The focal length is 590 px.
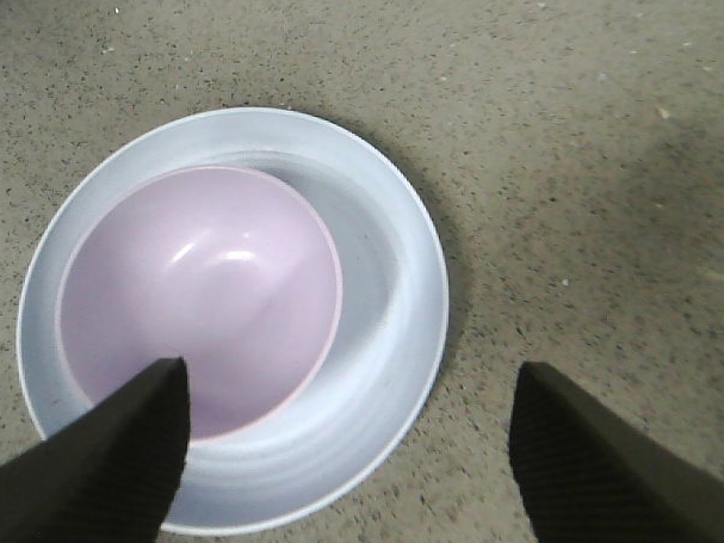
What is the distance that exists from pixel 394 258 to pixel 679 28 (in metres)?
0.23

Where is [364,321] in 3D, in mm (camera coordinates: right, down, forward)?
(1, 27, 317)

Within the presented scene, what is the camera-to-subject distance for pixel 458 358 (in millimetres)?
315

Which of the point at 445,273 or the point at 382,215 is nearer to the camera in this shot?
the point at 445,273

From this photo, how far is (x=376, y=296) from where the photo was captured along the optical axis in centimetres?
32.0

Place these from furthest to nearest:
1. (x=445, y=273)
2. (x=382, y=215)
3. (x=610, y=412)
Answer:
(x=382, y=215) > (x=445, y=273) > (x=610, y=412)

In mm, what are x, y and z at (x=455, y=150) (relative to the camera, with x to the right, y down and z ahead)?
(56, -72, 353)

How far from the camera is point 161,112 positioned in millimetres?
377

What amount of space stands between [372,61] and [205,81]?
10.9 cm

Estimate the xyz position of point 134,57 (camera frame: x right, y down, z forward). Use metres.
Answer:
(-0.152, -0.143, 0.393)

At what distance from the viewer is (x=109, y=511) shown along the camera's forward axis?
3.28 inches

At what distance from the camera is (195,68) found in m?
0.39

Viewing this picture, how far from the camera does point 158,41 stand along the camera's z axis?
39.6 cm

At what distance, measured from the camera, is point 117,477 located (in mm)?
86

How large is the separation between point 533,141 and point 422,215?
96 mm

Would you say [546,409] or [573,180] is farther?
[573,180]

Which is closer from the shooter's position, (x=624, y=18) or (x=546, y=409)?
(x=546, y=409)

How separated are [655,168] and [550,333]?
11.7 centimetres

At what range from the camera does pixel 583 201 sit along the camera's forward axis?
0.34m

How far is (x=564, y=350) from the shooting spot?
1.026 feet

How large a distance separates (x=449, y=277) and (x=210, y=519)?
0.559 ft

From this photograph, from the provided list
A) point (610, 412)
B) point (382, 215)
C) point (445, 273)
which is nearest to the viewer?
point (610, 412)

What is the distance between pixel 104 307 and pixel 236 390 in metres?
0.08
